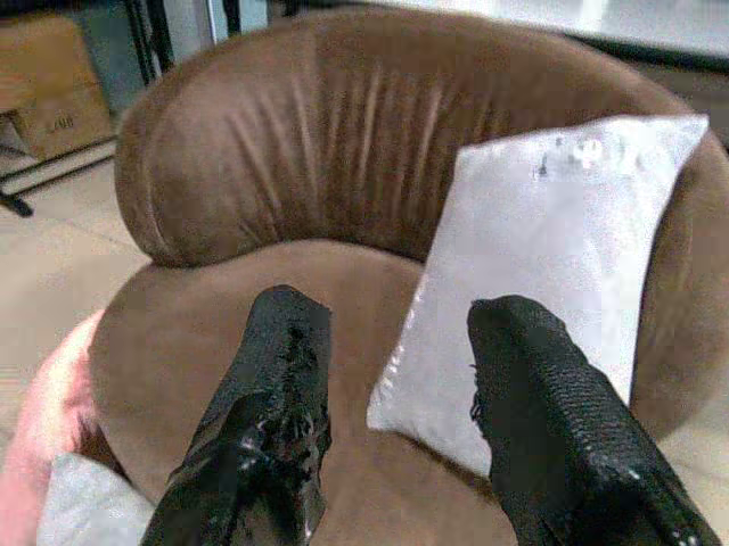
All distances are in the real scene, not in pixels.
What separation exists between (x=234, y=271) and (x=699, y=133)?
65.4cm

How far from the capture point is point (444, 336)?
483mm

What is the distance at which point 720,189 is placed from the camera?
20.46 inches

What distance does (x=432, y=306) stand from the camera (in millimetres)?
510

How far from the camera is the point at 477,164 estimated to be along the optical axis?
58.2 centimetres

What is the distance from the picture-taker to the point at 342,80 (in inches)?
29.55

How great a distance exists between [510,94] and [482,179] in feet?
0.694

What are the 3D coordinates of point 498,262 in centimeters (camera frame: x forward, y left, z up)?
(48.0, -13.9, 0.7)

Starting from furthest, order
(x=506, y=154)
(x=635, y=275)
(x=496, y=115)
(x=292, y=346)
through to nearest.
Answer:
1. (x=496, y=115)
2. (x=506, y=154)
3. (x=635, y=275)
4. (x=292, y=346)

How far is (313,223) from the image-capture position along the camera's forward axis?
0.844 meters

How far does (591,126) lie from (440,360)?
12.24 inches

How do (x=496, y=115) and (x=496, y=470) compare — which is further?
(x=496, y=115)

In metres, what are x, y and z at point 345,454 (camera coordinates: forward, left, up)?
(0.512, 0.021, -0.206)

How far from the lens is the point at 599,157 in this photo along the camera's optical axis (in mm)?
474

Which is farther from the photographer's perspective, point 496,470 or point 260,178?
point 260,178

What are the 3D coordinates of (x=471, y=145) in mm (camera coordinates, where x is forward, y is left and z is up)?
(708, -163, 191)

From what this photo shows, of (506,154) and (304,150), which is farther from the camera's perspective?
(304,150)

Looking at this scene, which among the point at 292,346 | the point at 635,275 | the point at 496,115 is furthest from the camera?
the point at 496,115

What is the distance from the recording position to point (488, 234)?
1.644 ft

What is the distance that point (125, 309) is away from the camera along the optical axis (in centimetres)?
69.4

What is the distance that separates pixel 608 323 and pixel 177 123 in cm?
62.2

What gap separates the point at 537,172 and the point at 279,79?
452mm

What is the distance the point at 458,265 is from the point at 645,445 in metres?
0.457
